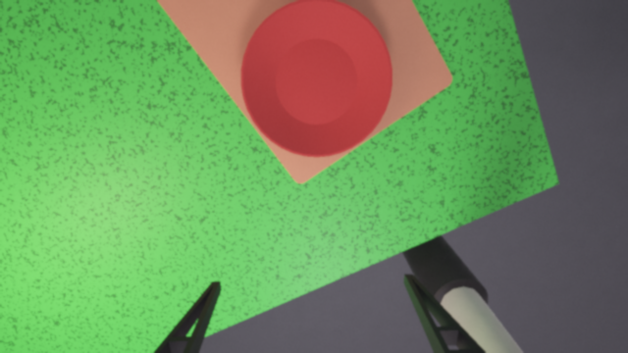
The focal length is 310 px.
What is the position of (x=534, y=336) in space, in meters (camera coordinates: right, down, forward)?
(1.028, 0.749, 1.434)

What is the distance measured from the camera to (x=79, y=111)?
1.356 feet

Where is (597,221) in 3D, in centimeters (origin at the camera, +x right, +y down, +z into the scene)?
(115.4, 18.2, 125.2)

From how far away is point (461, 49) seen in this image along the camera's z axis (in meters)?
0.393

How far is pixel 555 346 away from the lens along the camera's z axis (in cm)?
145.3

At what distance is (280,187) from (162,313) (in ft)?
0.997

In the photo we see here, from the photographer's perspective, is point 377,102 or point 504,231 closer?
point 377,102

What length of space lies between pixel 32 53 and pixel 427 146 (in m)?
0.531

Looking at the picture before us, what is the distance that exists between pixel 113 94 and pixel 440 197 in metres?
0.477

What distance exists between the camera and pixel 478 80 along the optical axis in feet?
1.330

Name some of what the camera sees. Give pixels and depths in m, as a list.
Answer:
- plate [316,77]: 0.396 m

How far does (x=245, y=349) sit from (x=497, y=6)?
1575 millimetres

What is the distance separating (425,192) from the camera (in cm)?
45.3

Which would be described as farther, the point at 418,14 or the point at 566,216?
the point at 566,216

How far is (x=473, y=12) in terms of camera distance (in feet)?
1.248

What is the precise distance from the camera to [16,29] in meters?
0.382

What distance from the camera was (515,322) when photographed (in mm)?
1406

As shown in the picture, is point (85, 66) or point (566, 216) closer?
point (85, 66)
